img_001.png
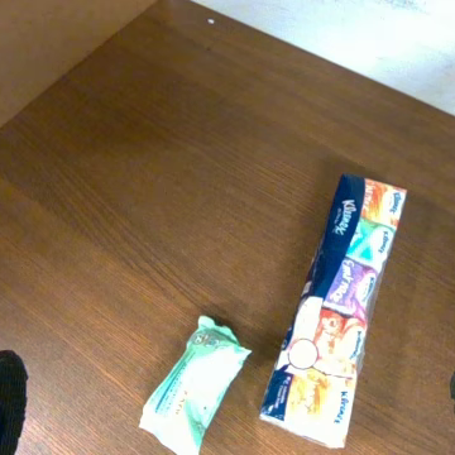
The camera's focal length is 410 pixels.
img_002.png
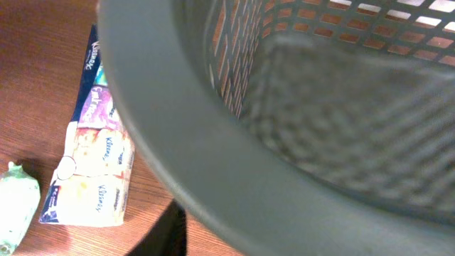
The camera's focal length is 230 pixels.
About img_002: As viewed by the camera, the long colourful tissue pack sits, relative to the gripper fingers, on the left.
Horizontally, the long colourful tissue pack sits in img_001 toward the right.
